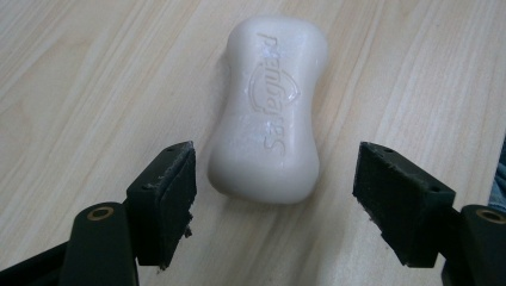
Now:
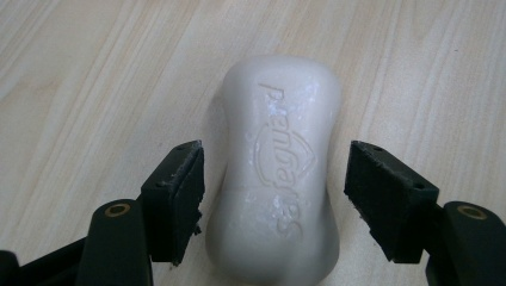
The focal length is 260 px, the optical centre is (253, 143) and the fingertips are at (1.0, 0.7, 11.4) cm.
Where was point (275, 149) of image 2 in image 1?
[267, 83]
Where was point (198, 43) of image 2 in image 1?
[211, 12]
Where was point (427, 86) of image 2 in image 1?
[409, 55]
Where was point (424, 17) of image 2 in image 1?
out of view
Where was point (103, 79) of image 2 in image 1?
[128, 39]
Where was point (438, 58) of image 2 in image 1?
[420, 31]
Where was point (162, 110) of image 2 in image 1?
[176, 66]
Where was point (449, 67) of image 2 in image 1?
[430, 39]
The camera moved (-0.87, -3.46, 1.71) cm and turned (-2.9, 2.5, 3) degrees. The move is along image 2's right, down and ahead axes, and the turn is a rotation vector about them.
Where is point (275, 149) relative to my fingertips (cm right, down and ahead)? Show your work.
Same point in image 1: (267, 83)
Lens distortion: small
Corrected for the turn = (267, 83) rotated by (2.9, -2.5, -3) degrees = (252, 69)
Parallax in y = 69 - 149 = -80 px
Pixels from centre = 69 - 143 = -74 px
Depth = (focal length · move down - pixels from centre · move ahead) / parallax = (260 · (-3.46) - (-74) · 1.71) / (-80) = (-899.6 - (-126.54)) / (-80) = -773.06 / (-80) = 9.7 cm
Right of the camera = (x - centre x) · depth / focal length = (275 - 253) · 9.7 / 260 = 0.8 cm
Down from the camera = (y - centre y) · depth / focal length = (149 - 143) · 9.7 / 260 = 0.2 cm
Offset = (right, down, depth) - fingertips = (0.8, 0.2, 9.7) - (1.0, 0.7, 11.4) = (-0.2, -0.5, -1.7) cm
Would the fingertips close on that exact spot? maybe
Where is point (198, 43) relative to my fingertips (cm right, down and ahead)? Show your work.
Same point in image 1: (211, 12)
Lens distortion: small
Corrected for the turn = (211, 12) rotated by (2.9, -2.5, -3) degrees = (191, -3)
Parallax in y = -3 - 43 = -46 px
Pixels from centre = -3 - 143 = -146 px
Depth = (focal length · move down - pixels from centre · move ahead) / parallax = (260 · (-3.46) - (-146) · 1.71) / (-46) = (-899.6 - (-249.66)) / (-46) = -649.94 / (-46) = 14.1 cm
Right of the camera = (x - centre x) · depth / focal length = (198 - 253) · 14.1 / 260 = -3.0 cm
Down from the camera = (y - centre y) · depth / focal length = (43 - 143) · 14.1 / 260 = -5.4 cm
Offset = (right, down, depth) - fingertips = (-3.0, -5.4, 14.1) - (1.0, 0.7, 11.4) = (-4.0, -6.1, 2.7) cm
Would the fingertips close on that exact spot? no
